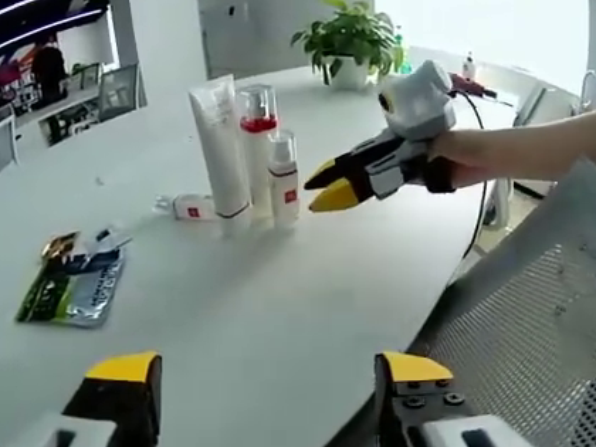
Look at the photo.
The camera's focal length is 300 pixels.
Distance from camera to pixel x=277, y=56: does it exceed 170 cm?
a) No b) Yes
b
Report the depth value at pixel x=351, y=47.
a) 146.6 cm b) 50.2 cm c) 85.8 cm d) 250.3 cm
c
How far away from the viewer does pixel x=355, y=50 sit?
a) 85.1 cm b) 155.6 cm
a
how far away is pixel x=351, y=47 from pixel x=183, y=12
a) 250.8 cm b) 129.2 cm c) 66.5 cm d) 487.0 cm
a
